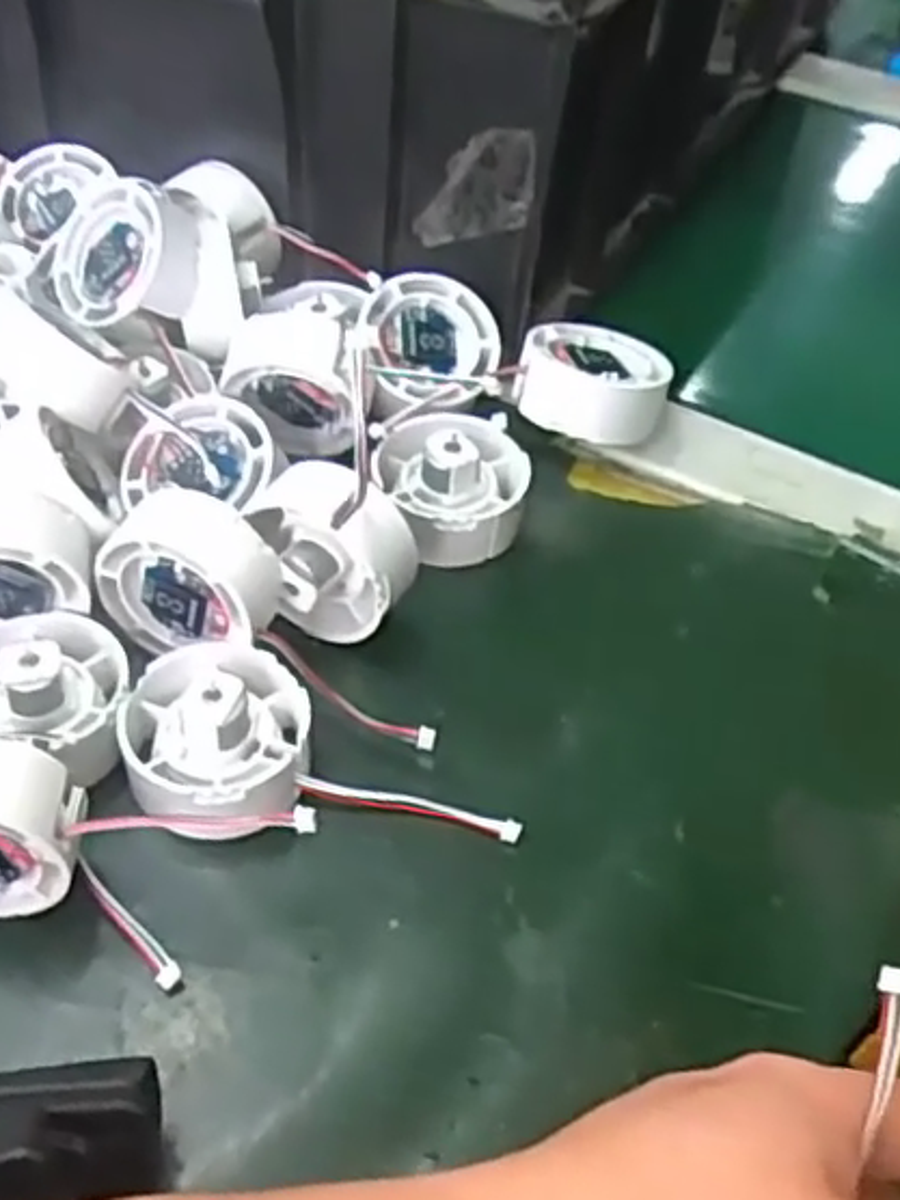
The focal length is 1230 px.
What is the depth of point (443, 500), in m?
0.416
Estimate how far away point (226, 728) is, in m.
0.343
